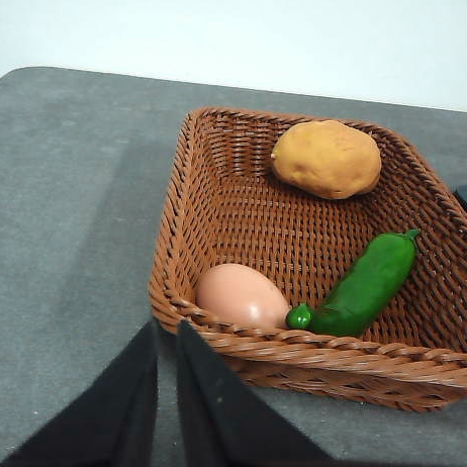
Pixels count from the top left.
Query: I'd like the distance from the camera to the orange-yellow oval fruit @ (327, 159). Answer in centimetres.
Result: 36.6 centimetres
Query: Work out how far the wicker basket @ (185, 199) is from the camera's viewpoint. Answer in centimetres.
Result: 29.8 centimetres
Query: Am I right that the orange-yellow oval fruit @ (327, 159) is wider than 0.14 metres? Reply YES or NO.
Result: NO
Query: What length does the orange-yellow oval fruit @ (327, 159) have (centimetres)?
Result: 9.2 centimetres
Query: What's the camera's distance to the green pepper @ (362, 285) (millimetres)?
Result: 268 millimetres
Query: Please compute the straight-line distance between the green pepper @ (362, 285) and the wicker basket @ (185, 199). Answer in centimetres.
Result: 11.8 centimetres
